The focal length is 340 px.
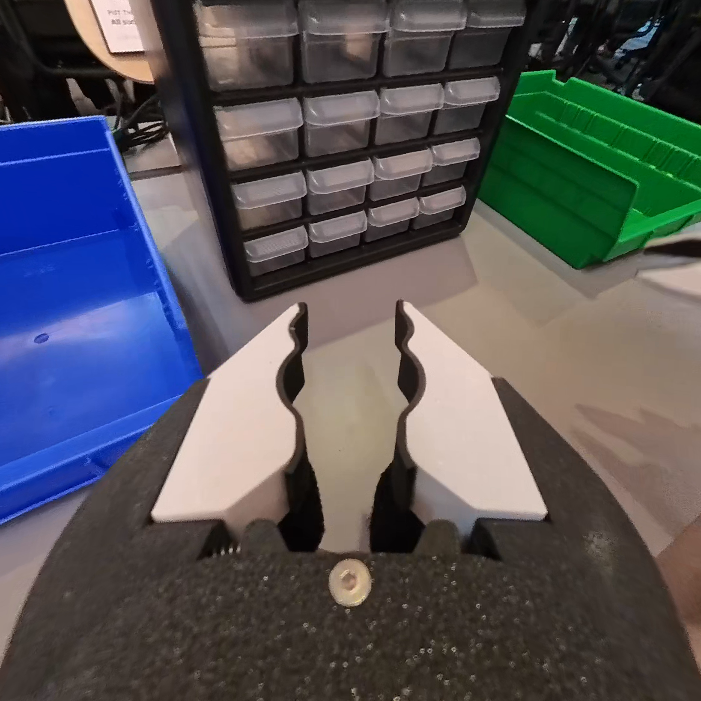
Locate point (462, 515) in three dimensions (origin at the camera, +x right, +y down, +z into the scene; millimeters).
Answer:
(21, 31, 65)

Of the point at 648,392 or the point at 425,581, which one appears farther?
the point at 648,392

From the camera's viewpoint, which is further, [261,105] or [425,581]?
[261,105]

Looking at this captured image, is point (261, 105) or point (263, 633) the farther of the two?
point (261, 105)

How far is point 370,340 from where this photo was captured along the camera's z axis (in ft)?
0.986

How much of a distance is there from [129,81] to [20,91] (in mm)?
417

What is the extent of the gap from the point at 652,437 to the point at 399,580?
30.5cm

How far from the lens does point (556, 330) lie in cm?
31.9

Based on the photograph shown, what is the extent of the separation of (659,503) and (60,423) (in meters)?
0.407

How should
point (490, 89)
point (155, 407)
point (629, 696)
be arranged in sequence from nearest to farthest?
point (629, 696), point (155, 407), point (490, 89)

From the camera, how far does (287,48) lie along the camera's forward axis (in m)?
0.198

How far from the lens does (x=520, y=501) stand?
0.065 m

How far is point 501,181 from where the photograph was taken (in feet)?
1.351

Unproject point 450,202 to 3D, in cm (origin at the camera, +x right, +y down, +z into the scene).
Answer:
(10.3, -15.2, 34.8)

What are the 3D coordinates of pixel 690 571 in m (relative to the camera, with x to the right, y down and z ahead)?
(0.218, 0.141, 0.220)

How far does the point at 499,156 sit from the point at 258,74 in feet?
1.020

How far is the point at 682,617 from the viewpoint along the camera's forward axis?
0.676ft

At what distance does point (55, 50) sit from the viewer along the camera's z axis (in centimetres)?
124.2

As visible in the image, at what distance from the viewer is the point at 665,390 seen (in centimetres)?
28.4

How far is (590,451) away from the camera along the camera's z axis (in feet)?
0.817

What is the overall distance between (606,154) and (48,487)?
0.676 meters

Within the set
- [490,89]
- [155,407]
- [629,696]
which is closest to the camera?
[629,696]

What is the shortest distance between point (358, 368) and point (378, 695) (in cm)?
24.3
